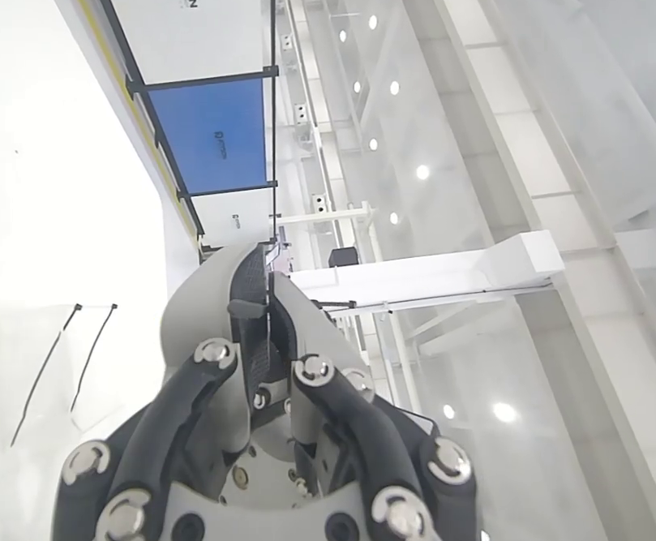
Measured from the camera, the closer of point (178, 116) and point (324, 156) is point (178, 116).
The estimated depth of point (654, 165) from the camera is 2.6 metres.
Of point (152, 372) and point (645, 168), the lower depth value goes to point (152, 372).
Of the two, point (164, 124) and point (572, 423), the farther is point (572, 423).
The estimated distance from point (324, 156) to point (178, 116) is 3.4 metres.
Measured point to point, point (152, 372) and point (654, 165) are 3.2 metres apart.
